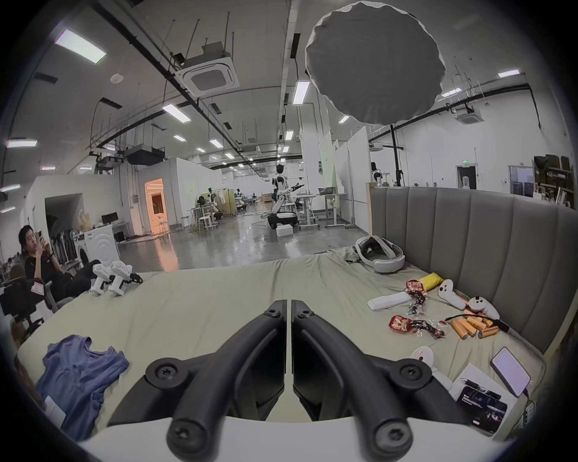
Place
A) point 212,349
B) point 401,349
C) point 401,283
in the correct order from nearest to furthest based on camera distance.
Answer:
point 401,349 → point 212,349 → point 401,283

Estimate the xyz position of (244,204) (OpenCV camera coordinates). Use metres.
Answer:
(-1.765, -1.069, 6.721)

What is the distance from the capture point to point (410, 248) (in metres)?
0.658

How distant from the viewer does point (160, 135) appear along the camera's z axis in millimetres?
5113

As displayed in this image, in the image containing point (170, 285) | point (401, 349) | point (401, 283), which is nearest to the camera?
point (401, 349)

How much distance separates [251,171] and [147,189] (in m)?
4.728

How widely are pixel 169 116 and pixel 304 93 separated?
4.844 metres

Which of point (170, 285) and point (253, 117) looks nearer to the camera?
point (170, 285)

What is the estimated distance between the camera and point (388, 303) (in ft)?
1.498

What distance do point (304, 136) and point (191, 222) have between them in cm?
546.2

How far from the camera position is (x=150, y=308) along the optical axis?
1.704 ft

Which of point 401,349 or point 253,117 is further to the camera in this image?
point 253,117

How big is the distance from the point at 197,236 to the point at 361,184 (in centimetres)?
436.4

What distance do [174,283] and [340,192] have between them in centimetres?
350.9

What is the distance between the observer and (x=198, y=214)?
19.833ft

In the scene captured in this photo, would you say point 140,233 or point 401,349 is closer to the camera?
point 401,349

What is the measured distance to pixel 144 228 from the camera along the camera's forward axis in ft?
18.909

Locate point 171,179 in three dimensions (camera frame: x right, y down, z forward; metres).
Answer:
(-4.770, -2.107, 5.818)

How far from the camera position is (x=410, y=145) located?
21.105ft

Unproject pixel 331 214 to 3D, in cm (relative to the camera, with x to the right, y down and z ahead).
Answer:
(126.6, -47.8, 502.0)

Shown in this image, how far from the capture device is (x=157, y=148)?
5.342 m

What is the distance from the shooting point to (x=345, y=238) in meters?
2.854

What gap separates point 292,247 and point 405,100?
7.996ft
